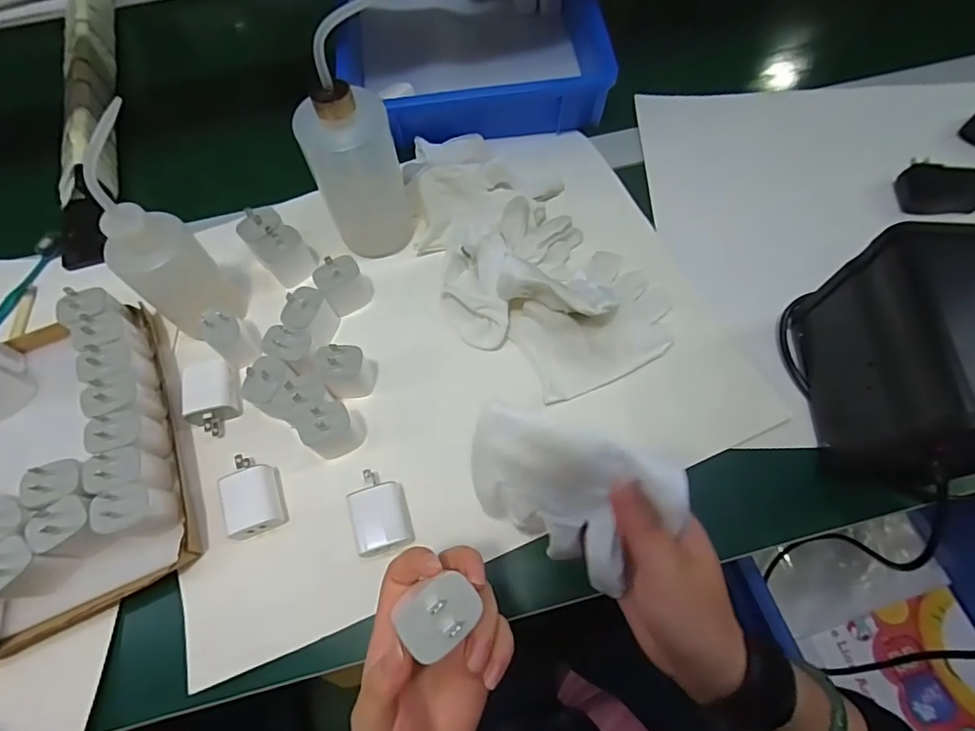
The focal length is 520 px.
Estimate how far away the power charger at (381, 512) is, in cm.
40.8
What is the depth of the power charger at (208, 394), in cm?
45.4
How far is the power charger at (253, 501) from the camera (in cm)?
41.9
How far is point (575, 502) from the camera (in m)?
0.29
